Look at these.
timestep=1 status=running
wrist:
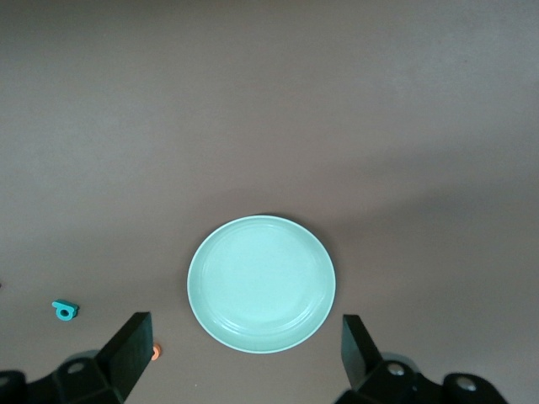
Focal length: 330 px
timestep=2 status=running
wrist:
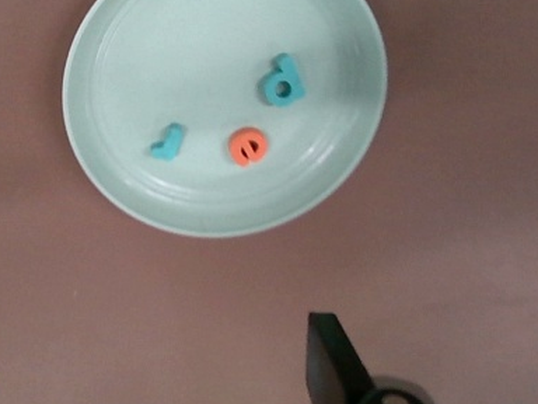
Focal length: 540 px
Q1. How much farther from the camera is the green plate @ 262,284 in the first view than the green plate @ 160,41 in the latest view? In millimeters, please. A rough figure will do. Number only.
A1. 126

